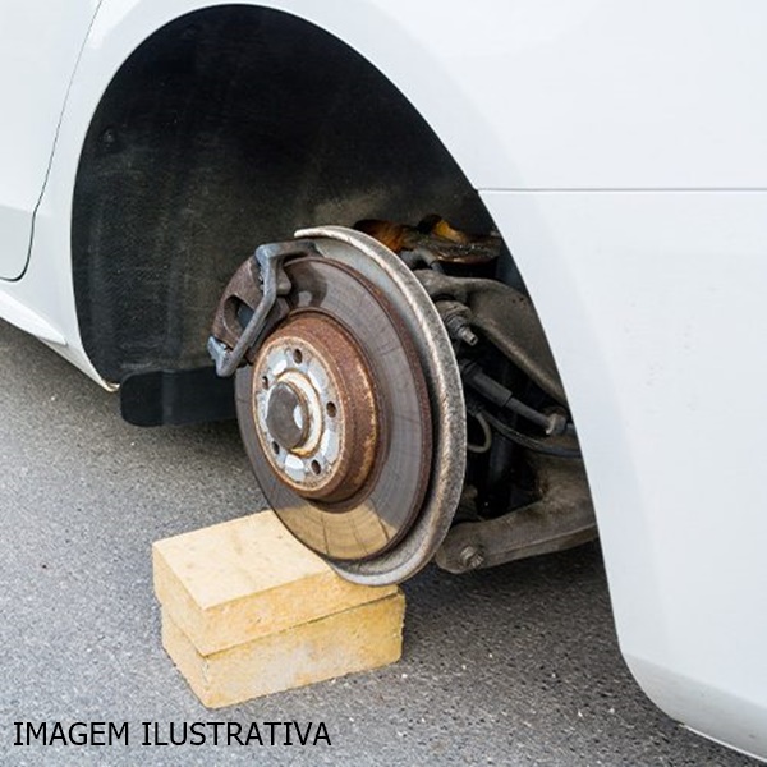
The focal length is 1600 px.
measured distance the bottom brick @ (x=290, y=652) to the rusty brake rotor @ (x=345, y=400): 0.3 m
Euclidean distance the stacked yellow brick @ (x=265, y=611) to the wheel well @ (x=233, y=174): 0.5 m
deeper of the wheel well and the stacked yellow brick @ (x=265, y=611): The wheel well
